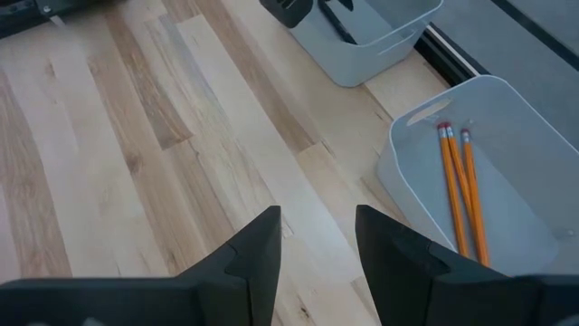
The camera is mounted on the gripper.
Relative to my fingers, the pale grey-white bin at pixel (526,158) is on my right.
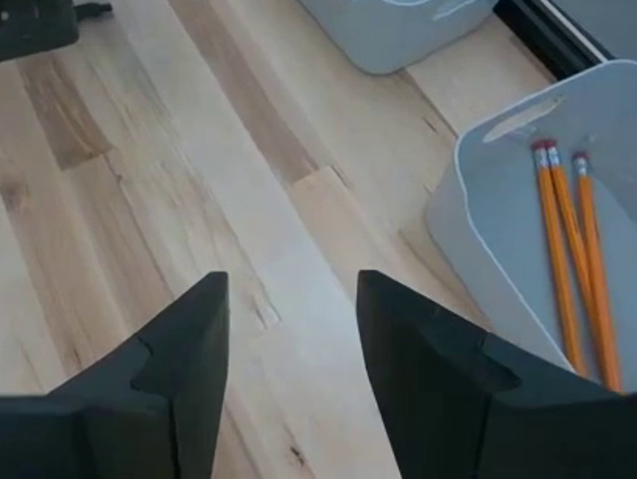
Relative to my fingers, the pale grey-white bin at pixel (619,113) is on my right.
